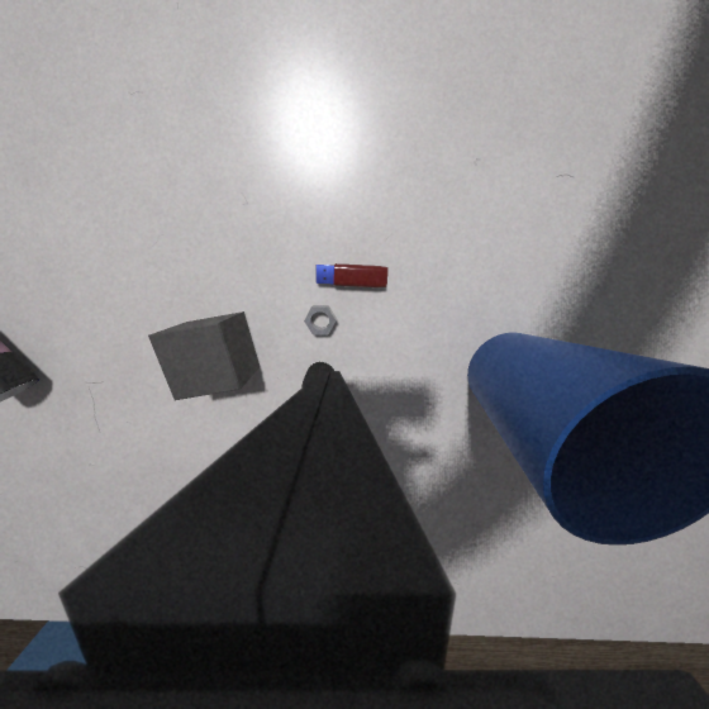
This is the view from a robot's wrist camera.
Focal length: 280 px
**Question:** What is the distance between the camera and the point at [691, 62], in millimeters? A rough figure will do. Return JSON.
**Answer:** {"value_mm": 164}

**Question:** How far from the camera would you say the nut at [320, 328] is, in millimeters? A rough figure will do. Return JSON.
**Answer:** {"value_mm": 202}

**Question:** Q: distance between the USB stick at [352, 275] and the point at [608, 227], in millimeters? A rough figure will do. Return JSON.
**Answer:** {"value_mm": 175}

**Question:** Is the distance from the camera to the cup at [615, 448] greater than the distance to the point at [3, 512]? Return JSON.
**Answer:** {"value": false}

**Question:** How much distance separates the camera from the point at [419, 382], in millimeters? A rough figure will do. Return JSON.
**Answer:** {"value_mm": 222}

